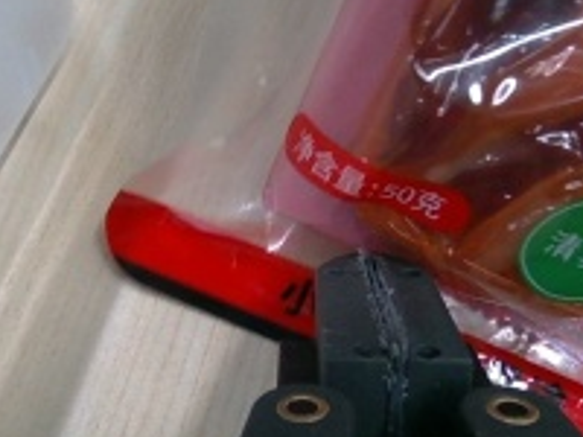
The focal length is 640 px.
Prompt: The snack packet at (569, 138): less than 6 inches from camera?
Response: yes

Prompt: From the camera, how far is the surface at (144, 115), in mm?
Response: roughly 132 millimetres

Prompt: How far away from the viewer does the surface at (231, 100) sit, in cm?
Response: roughly 13.6 centimetres

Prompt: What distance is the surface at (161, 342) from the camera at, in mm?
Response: roughly 109 millimetres

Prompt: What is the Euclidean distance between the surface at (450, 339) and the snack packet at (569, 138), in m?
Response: roughly 0.042 metres

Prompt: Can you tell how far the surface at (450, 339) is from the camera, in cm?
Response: roughly 7.7 centimetres

